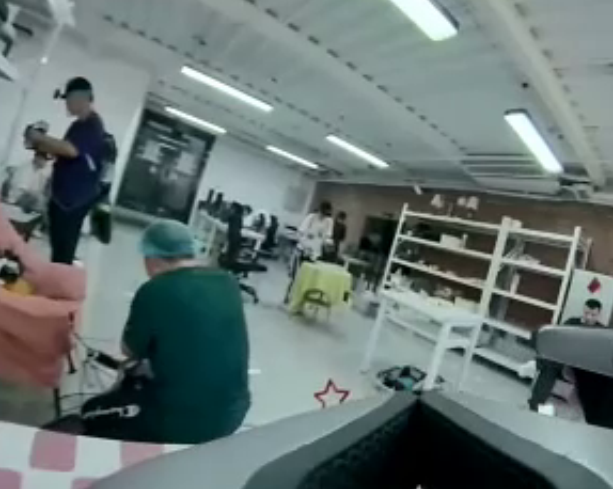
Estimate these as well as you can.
<question>Give me the difference in range between point (250, 84) and point (485, 229), the first being farther. A rough figure will do.</question>
<answer>76 cm.</answer>
<question>Which sits closer to the camera, point (347, 133) or point (214, 20), in this frame?</question>
<answer>Point (214, 20) is nearer.</answer>
<question>Tell me the distance between the camera and point (310, 144). A rough figure will do.</question>
<answer>It's 577 cm away.</answer>
<question>camera to point (317, 359) longer than camera to point (137, 48)? (yes/no)</question>
<answer>no</answer>
